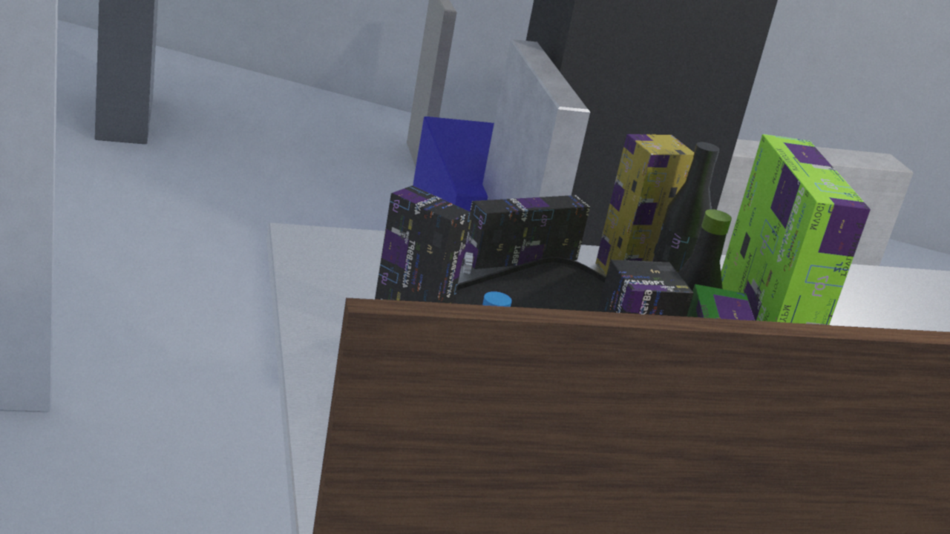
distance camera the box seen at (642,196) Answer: Around 1.59 metres
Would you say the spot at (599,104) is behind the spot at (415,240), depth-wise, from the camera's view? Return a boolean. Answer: True
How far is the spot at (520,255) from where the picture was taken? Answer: Around 1.65 metres
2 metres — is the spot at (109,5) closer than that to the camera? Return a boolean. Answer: False
